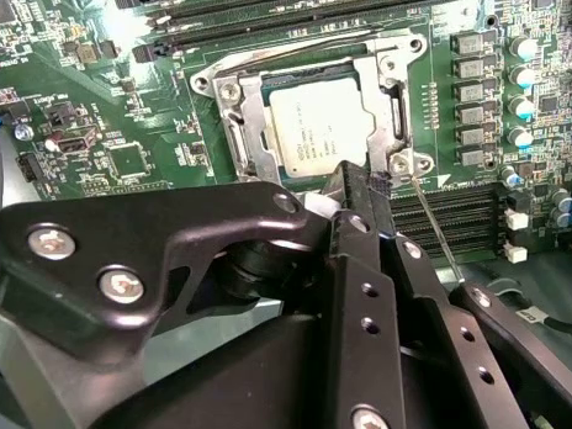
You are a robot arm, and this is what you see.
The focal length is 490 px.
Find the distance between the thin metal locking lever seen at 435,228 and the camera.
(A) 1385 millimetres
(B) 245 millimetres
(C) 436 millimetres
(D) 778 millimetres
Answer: (B) 245 millimetres
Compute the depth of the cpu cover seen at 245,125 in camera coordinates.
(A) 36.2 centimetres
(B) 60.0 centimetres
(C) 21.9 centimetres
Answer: (C) 21.9 centimetres
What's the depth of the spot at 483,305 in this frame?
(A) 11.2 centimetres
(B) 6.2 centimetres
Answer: (A) 11.2 centimetres
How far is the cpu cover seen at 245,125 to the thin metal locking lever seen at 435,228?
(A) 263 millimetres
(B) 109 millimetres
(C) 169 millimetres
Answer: (B) 109 millimetres
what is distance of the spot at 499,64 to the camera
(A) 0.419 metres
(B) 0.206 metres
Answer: (B) 0.206 metres
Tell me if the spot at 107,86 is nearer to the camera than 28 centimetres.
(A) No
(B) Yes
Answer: (B) Yes
